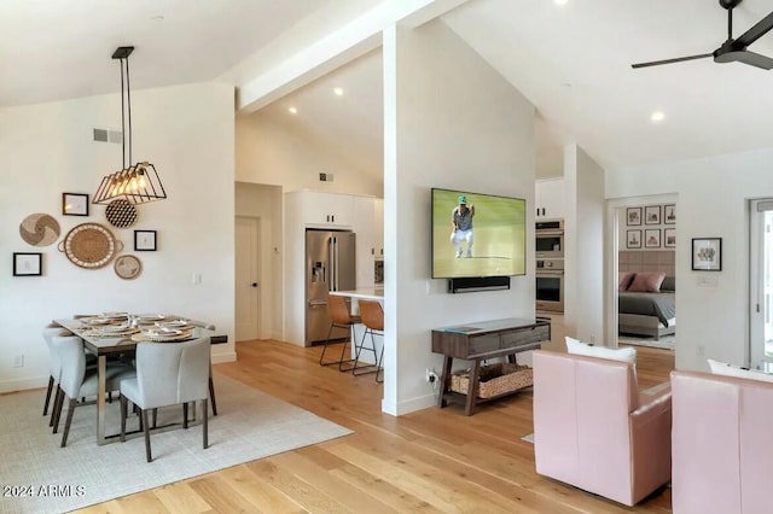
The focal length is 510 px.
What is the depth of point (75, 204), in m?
5.398
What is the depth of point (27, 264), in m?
5.152
